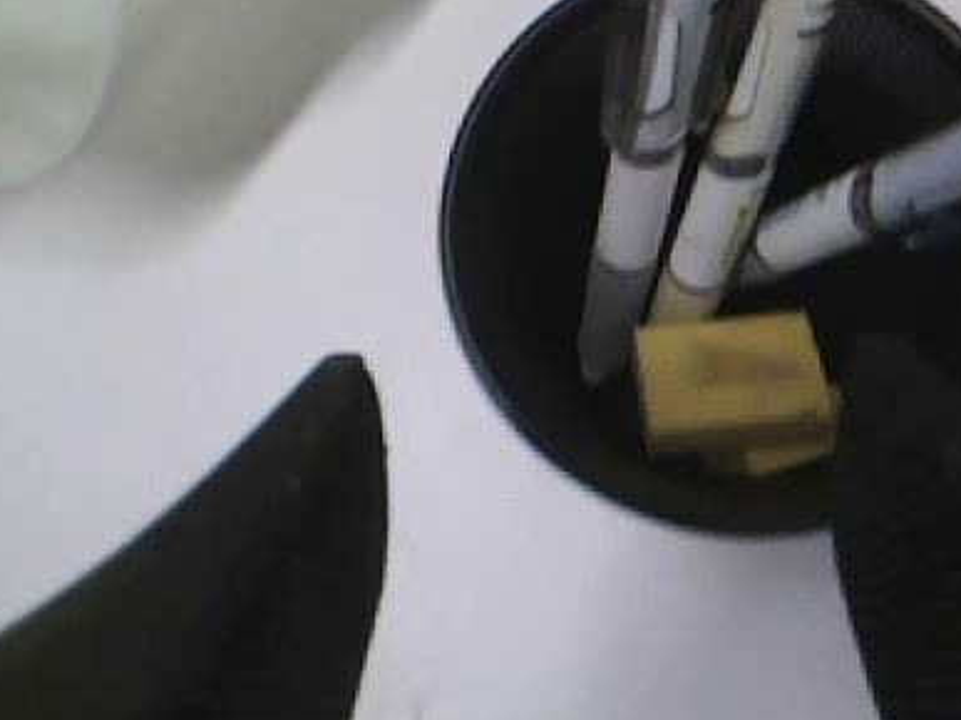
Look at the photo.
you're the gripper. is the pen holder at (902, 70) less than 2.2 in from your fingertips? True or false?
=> false
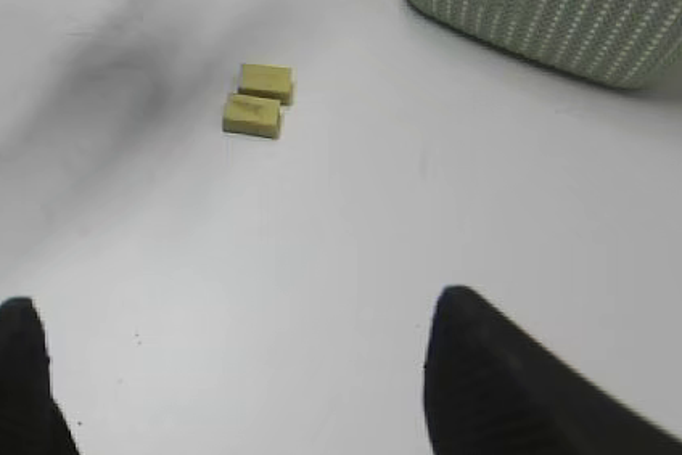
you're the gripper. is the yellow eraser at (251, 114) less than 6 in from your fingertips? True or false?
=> false
